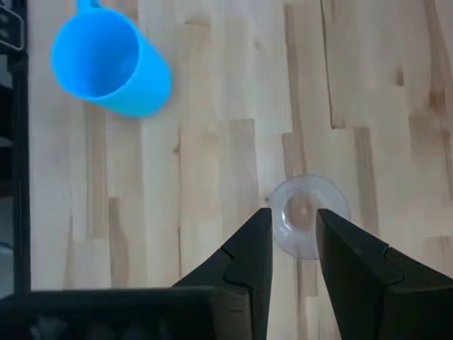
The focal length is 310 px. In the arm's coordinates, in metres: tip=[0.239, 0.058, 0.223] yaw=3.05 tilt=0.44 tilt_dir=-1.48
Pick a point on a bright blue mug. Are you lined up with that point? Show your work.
Bright blue mug: at (110, 67)
Where the gripper would land: (300, 201)
Error right in the image ≈ -0.212 m
Error up in the image ≈ 0.151 m
Image right, in the arm's axes = (cos(yaw), sin(yaw)) = (cos(3.05), sin(3.05)) = (-0.996, 0.091)
Image up, in the arm's axes = (-sin(yaw), cos(yaw)) = (-0.091, -0.996)
Move = error right × image right + error up × image up = -0.212 × (-0.996, 0.091) + 0.151 × (-0.091, -0.996) = (0.197, -0.170) m
New position = tip + move = (0.239, 0.058) + (0.197, -0.170) = (0.436, -0.112) m
Distance to move = √(0.197² + (-0.170)²) = 0.260 m
Lined up (within 0.02 m)? 0.260 ≥ 0.02, so no
